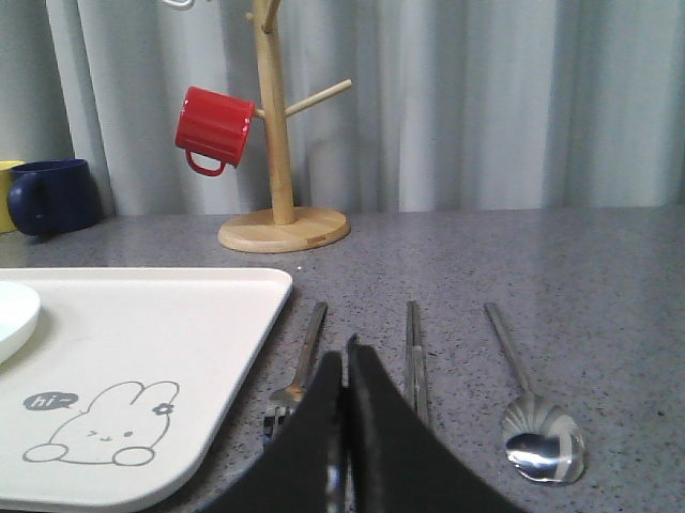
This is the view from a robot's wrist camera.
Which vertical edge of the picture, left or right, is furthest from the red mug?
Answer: Right.
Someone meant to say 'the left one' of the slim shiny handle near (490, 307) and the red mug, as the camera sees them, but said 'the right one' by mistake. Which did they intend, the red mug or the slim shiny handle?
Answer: The red mug.
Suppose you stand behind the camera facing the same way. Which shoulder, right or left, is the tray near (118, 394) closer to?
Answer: Left.
